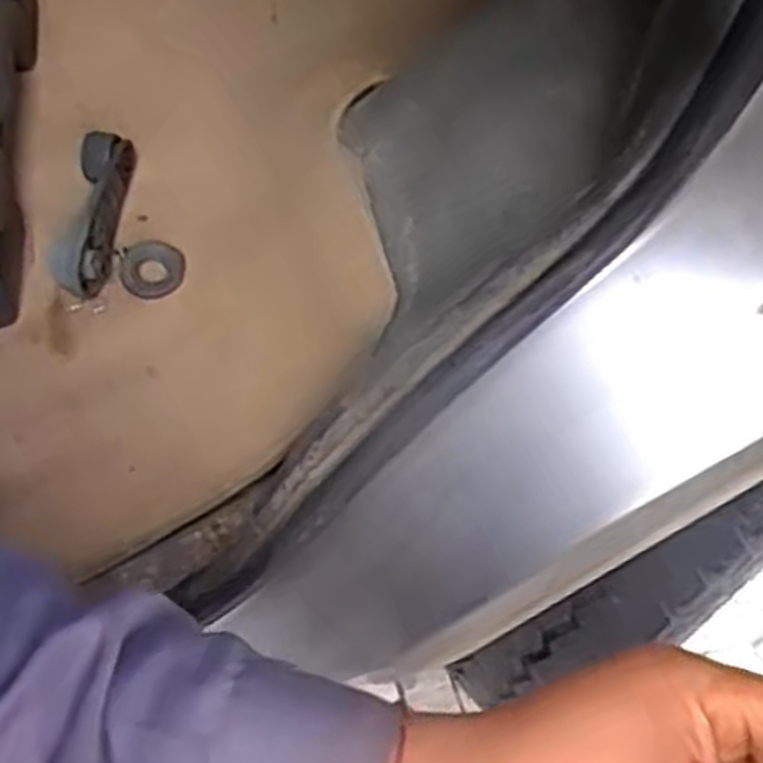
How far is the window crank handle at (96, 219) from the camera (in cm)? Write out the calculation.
Edges: (110, 133), (73, 298)
Actual size ≈ 10.2 cm
Size in the image = √((110 - 73)² + (298 - 133)²) = 169 px
Focal length ≈ 1060 px
Depth = focal length × actual size / size in the image = 1060 × 10.2 / 169 = 64.0 cm
